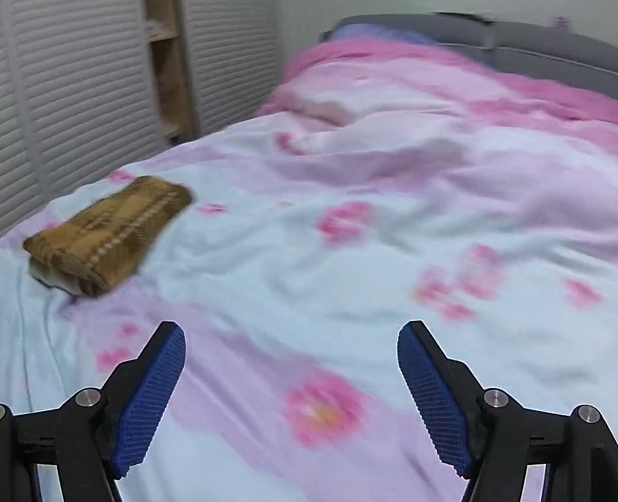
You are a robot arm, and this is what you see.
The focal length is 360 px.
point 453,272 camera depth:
40.2 centimeters
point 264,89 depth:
218.5 centimeters
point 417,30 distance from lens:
156.9 centimeters
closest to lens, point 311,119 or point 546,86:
point 311,119
